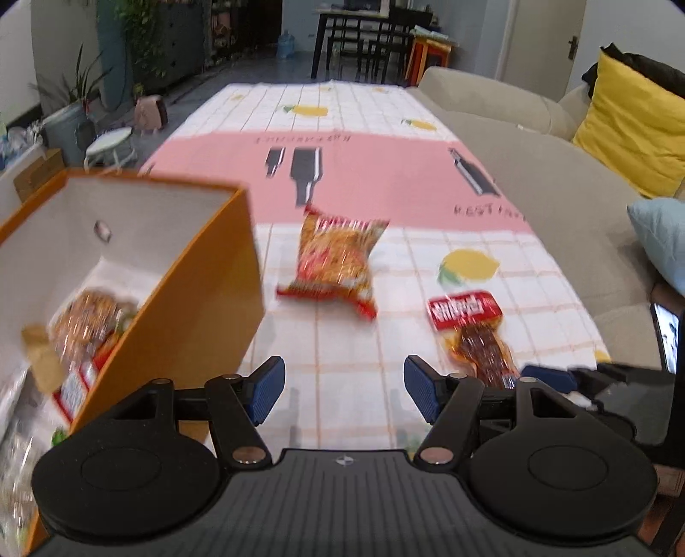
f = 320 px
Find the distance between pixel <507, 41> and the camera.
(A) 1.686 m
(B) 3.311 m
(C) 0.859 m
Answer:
A
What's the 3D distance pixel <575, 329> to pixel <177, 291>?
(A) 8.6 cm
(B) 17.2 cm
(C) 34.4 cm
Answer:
C
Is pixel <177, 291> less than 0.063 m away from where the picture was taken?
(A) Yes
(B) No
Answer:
B
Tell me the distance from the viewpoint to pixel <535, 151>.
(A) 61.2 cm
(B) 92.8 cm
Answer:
A
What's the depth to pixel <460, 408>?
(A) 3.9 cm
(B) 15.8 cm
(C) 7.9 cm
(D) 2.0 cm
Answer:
C
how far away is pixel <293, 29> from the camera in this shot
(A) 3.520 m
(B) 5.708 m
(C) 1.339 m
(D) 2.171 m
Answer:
A
